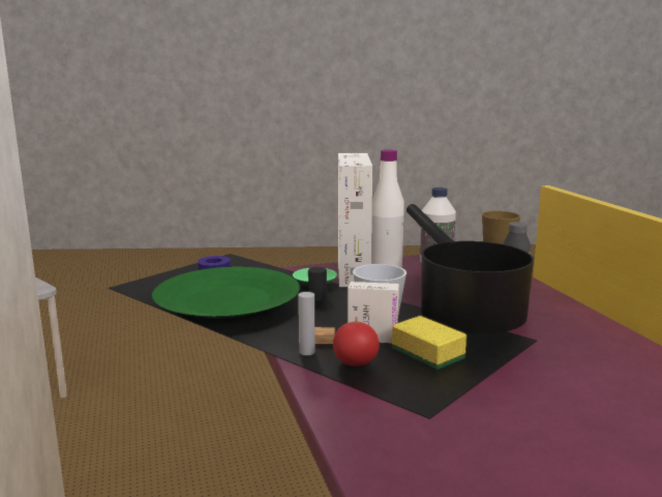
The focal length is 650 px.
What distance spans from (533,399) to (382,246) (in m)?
0.479

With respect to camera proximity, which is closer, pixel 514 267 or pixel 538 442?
pixel 538 442

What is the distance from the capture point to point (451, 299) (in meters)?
0.963

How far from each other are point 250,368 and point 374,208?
1861mm

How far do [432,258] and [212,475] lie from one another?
1.408 meters

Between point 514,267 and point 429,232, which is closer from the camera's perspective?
point 514,267

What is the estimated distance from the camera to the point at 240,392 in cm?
267.9

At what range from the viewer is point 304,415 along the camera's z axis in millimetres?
745

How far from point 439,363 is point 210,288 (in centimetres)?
46.6

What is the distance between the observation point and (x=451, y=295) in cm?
96.1

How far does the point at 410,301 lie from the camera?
3.585ft

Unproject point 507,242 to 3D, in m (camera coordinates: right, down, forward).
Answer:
(0.305, -0.010, 1.131)

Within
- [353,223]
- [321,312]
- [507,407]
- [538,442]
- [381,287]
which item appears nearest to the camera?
[538,442]

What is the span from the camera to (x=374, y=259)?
1212 millimetres

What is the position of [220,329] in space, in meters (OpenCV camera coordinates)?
(-0.165, 0.121, 0.979)

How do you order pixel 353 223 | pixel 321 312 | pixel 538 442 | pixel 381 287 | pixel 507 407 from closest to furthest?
pixel 538 442, pixel 507 407, pixel 381 287, pixel 321 312, pixel 353 223

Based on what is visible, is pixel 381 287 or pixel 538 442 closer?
pixel 538 442

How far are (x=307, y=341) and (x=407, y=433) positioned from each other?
0.736 feet

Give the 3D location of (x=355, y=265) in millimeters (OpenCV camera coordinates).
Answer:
(43, 30, 1149)

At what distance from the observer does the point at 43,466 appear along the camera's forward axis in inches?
42.78

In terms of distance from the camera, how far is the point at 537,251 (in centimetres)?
144.4

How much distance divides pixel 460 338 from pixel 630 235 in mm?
490

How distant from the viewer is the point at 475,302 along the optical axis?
949 mm
